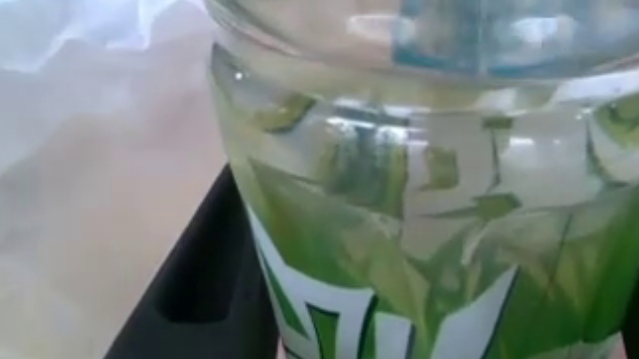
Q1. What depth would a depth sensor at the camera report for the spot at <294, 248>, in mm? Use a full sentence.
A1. The spot at <294, 248> has a depth from the camera of 81mm.

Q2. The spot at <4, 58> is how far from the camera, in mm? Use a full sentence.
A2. From where the picture was taken, the spot at <4, 58> is about 204mm away.

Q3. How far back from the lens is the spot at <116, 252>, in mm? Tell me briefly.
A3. The spot at <116, 252> sits 247mm from the camera.

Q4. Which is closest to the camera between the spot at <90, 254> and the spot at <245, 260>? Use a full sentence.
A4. Out of the spot at <90, 254> and the spot at <245, 260>, closest to the camera is the spot at <245, 260>.

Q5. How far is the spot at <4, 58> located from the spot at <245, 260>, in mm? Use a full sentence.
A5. Taking depth into account, the spot at <4, 58> and the spot at <245, 260> are 144mm apart.

